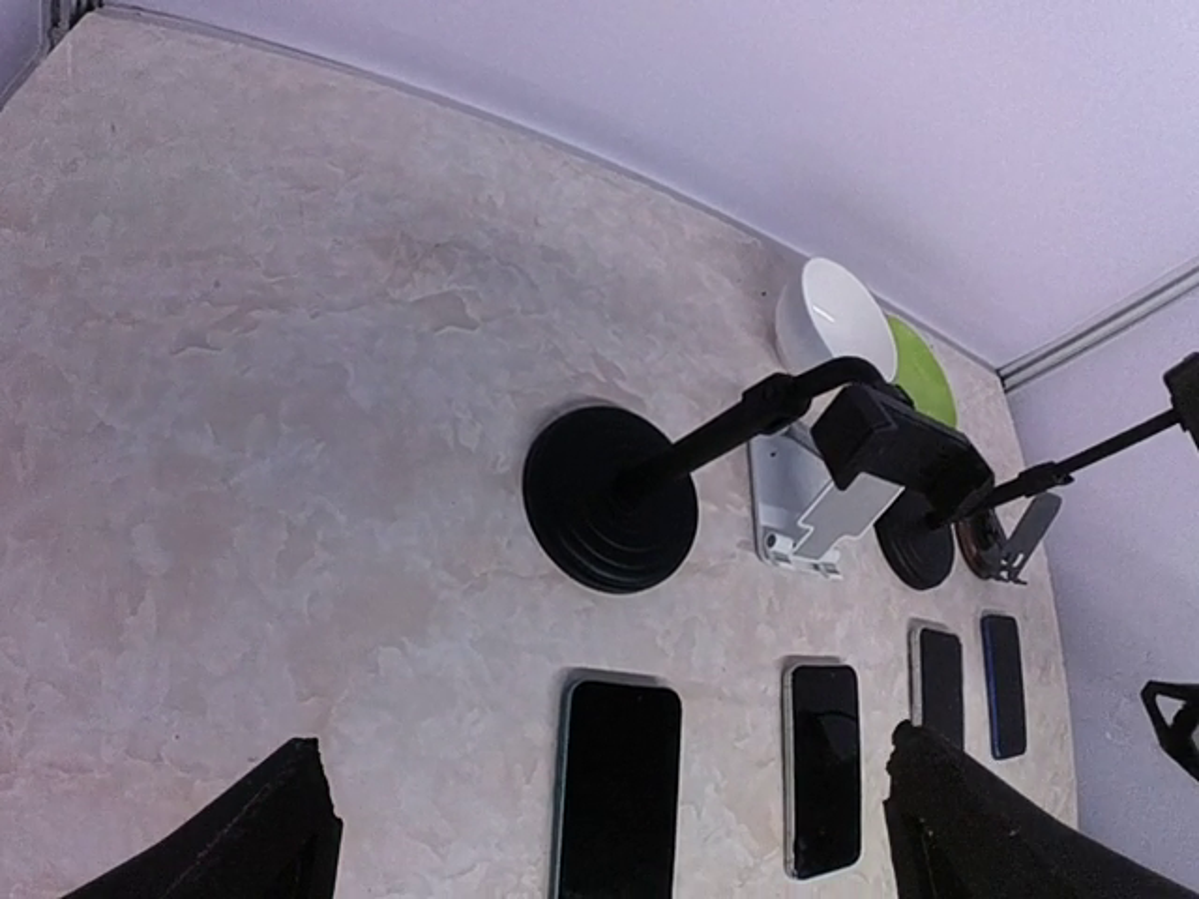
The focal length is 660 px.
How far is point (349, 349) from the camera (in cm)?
33.9
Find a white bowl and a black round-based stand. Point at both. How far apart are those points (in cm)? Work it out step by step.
White bowl: pixel (830, 294), depth ~ 53.8 cm
Black round-based stand: pixel (613, 544), depth ~ 36.3 cm
Difference in the image plane ~ 26.6 cm
Depth difference = 53.8 - 36.3 = 17.5 cm
Distance = sqrt(difference in the image plane**2 + depth difference**2) = sqrt(26.6**2 + 17.5**2) = 31.8 cm
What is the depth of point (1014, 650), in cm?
57.2
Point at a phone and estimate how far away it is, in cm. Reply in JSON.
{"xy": [821, 738], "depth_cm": 39.6}
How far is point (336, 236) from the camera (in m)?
0.359
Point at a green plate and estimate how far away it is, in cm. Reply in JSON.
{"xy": [922, 375], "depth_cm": 65.0}
